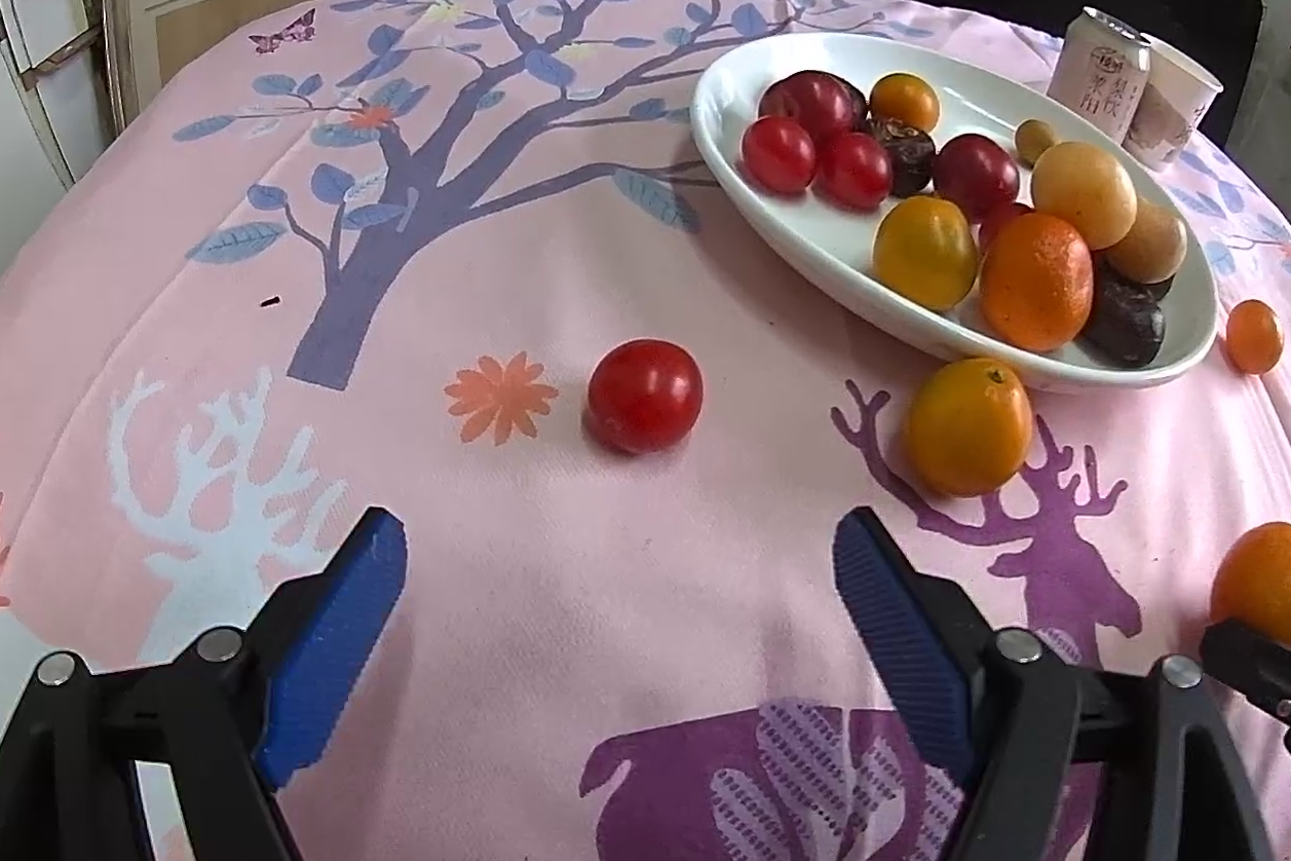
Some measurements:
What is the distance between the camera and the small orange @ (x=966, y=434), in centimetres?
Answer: 14.4 centimetres.
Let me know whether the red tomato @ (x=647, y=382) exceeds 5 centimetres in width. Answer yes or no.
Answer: No.
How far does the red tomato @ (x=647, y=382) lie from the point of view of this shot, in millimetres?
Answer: 159 millimetres.
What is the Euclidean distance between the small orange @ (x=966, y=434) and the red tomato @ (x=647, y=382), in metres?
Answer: 0.084 metres.
